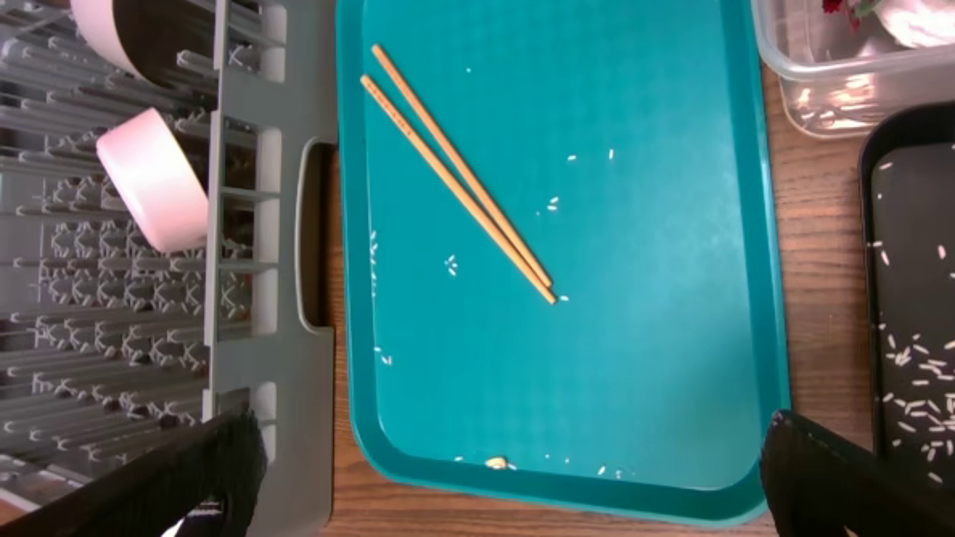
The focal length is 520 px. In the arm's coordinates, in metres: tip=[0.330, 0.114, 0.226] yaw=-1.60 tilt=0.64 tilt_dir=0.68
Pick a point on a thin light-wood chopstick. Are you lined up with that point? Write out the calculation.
Thin light-wood chopstick: pixel (373, 89)
Going straight down, the gripper lands at: (687, 321)
Gap right in the image ≈ -0.236 m
Gap up in the image ≈ 0.172 m
Image right, in the arm's axes = (cos(yaw), sin(yaw)) = (cos(-1.60), sin(-1.60)) = (-0.029, -1.000)
Image up, in the arm's axes = (-sin(yaw), cos(yaw)) = (1.000, -0.029)
Move = gap right × image right + gap up × image up = -0.236 × (-0.029, -1.000) + 0.172 × (1.000, -0.029) = (0.179, 0.231) m
Target = tip + move = (0.330, 0.114) + (0.179, 0.231) = (0.509, 0.345) m
Distance to move = √(0.179² + 0.231²) = 0.292 m
Lined up (within 0.02 m)? 0.292 ≥ 0.02, so no
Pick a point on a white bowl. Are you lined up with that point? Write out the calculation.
White bowl: pixel (140, 153)
Going straight down, the gripper lands at: (687, 321)
Gap right in the image ≈ -0.367 m
Gap up in the image ≈ 0.113 m
Image right, in the arm's axes = (cos(yaw), sin(yaw)) = (cos(-1.60), sin(-1.60)) = (-0.029, -1.000)
Image up, in the arm's axes = (-sin(yaw), cos(yaw)) = (1.000, -0.029)
Move = gap right × image right + gap up × image up = -0.367 × (-0.029, -1.000) + 0.113 × (1.000, -0.029) = (0.124, 0.364) m
Target = tip + move = (0.330, 0.114) + (0.124, 0.364) = (0.454, 0.478) m
Distance to move = √(0.124² + 0.364²) = 0.385 m
Lined up (within 0.02 m)? 0.385 ≥ 0.02, so no
